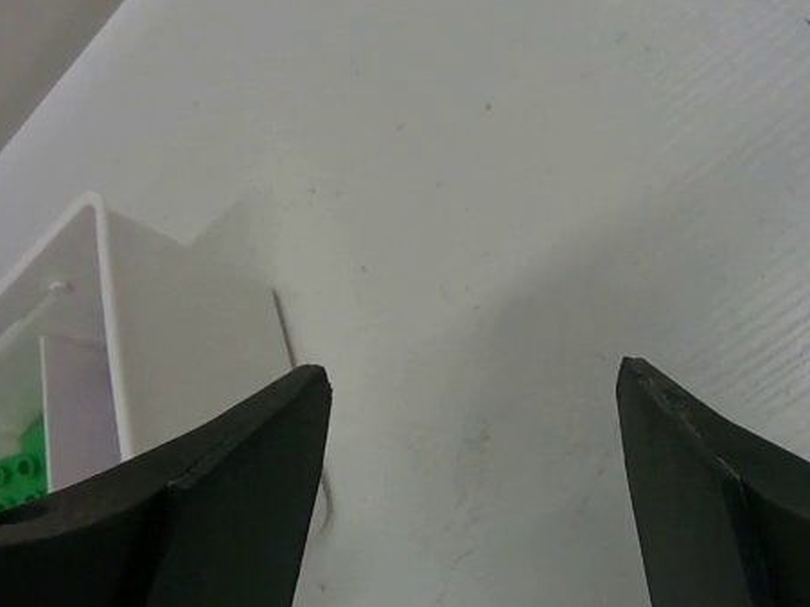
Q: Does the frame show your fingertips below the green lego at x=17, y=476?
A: No.
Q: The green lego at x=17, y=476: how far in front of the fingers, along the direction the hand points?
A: Looks like 6.2 cm.
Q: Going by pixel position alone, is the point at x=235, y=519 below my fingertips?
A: Yes.
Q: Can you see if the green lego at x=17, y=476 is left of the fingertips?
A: yes
